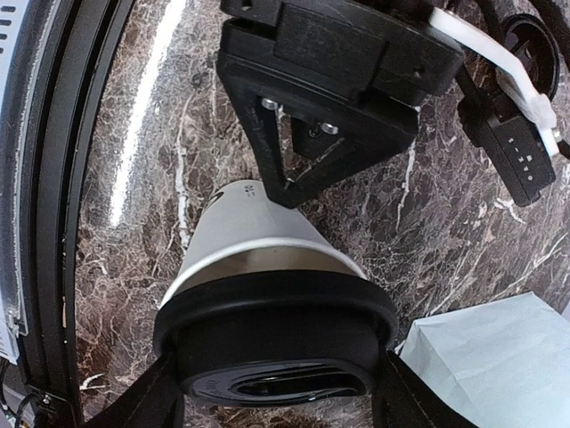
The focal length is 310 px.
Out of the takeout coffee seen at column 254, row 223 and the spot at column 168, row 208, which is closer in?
the takeout coffee seen at column 254, row 223

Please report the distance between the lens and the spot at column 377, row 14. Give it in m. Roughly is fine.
0.06 metres

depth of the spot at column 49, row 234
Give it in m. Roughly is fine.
0.20 metres

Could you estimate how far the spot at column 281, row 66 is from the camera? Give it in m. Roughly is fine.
0.08 metres

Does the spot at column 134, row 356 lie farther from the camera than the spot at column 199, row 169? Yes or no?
yes

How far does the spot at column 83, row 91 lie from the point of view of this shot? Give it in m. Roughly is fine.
0.17 metres

